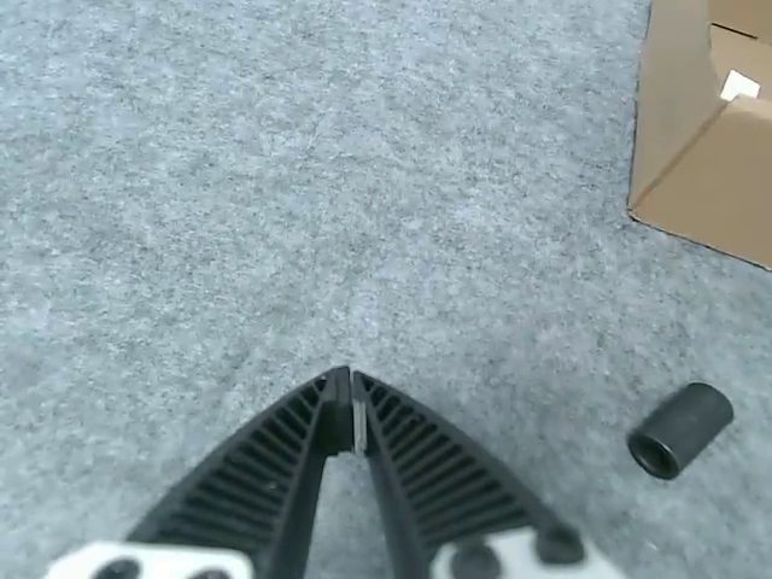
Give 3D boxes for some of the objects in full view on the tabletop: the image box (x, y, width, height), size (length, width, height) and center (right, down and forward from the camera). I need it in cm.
- black cylinder: [627, 382, 106, 97], [3.4, 1.8, 1.7], [9.9, 4.8, 18.8] cm

